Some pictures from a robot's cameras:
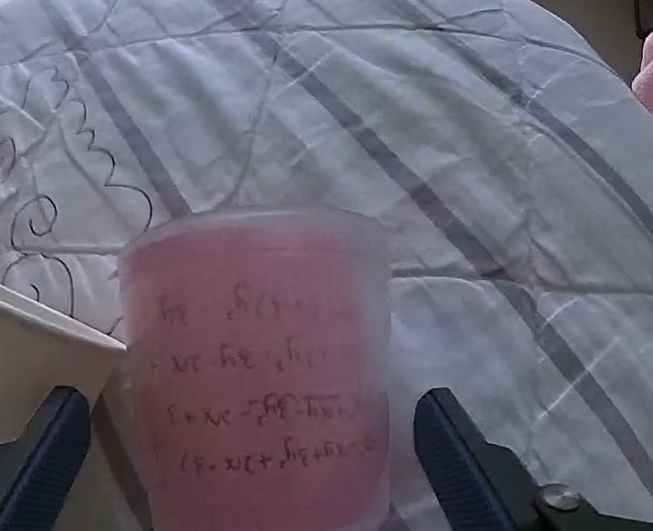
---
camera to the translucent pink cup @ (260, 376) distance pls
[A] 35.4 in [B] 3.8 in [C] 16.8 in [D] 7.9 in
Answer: B
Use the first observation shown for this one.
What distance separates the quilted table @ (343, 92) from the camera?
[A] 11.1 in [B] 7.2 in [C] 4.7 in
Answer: B
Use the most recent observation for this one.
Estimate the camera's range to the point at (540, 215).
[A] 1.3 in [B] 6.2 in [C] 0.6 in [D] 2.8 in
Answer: B
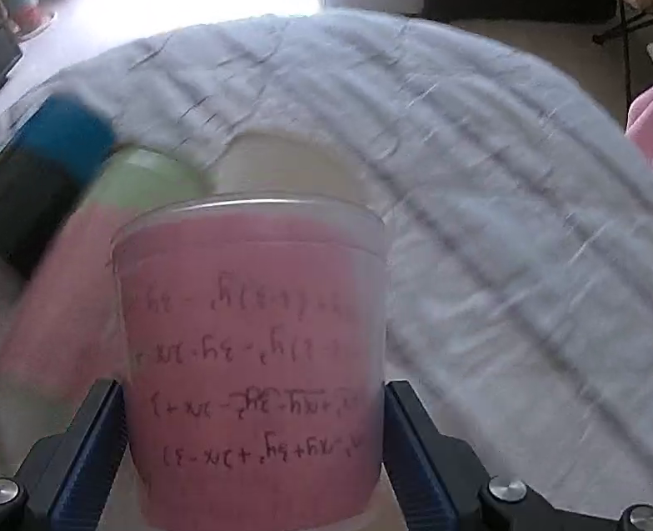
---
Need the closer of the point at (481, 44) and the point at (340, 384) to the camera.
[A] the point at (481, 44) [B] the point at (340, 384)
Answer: B
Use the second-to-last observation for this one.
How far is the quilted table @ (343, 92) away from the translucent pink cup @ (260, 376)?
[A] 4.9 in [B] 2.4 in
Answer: A
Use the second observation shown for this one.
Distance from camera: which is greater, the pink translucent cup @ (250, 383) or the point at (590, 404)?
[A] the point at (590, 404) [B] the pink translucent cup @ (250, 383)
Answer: A
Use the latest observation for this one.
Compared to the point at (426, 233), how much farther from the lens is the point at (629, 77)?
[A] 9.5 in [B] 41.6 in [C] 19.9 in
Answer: B
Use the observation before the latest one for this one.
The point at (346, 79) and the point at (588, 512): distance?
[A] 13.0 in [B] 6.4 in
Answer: B
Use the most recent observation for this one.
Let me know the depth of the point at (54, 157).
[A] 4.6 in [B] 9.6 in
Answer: B
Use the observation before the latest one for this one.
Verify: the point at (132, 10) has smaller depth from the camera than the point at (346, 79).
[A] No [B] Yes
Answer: A
